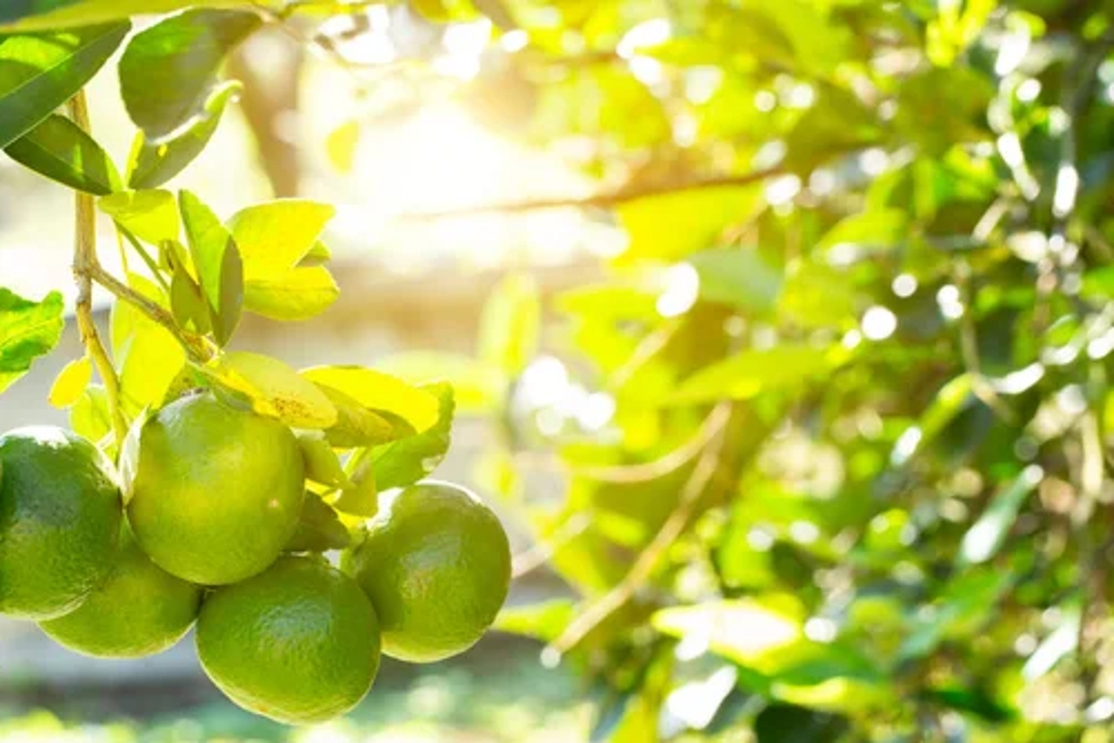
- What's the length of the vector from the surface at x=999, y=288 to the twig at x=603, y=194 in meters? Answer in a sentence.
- Going straight from the surface at x=999, y=288 to the twig at x=603, y=194 covers 0.201 meters.
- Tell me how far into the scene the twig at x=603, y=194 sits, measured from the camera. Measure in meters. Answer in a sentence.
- The camera is separated from the twig at x=603, y=194 by 1.018 meters.
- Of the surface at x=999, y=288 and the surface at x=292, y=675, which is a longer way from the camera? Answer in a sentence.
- Comparing the surface at x=999, y=288 with the surface at x=292, y=675, the object at greater depth is the surface at x=999, y=288.
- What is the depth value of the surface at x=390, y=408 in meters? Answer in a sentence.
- From the lens, the surface at x=390, y=408 is about 0.553 meters away.
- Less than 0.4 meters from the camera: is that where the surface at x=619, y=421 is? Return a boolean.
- false
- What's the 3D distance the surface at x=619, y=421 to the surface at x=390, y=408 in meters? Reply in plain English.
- Straight-line distance, the surface at x=619, y=421 to the surface at x=390, y=408: 0.517 meters.
